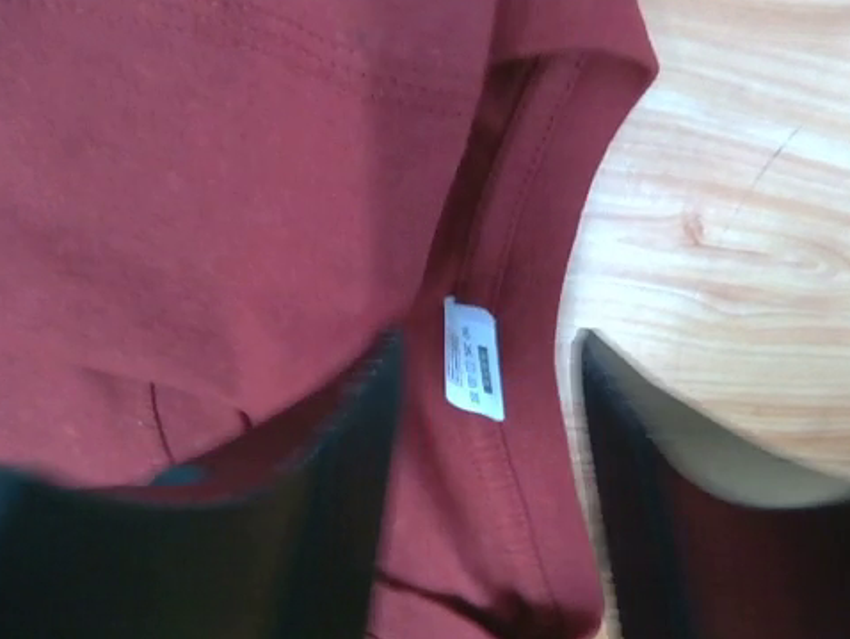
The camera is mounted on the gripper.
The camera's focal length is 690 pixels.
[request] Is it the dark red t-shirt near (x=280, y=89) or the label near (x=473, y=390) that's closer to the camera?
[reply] Checking the dark red t-shirt near (x=280, y=89) against the label near (x=473, y=390), the one with less depth is the dark red t-shirt.
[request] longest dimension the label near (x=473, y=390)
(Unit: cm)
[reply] From one end to the other, the label near (x=473, y=390) is roughly 2.6 cm.
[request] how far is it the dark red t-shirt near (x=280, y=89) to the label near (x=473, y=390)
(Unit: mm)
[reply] distance from the dark red t-shirt near (x=280, y=89) to the label near (x=473, y=390) is roughly 79 mm
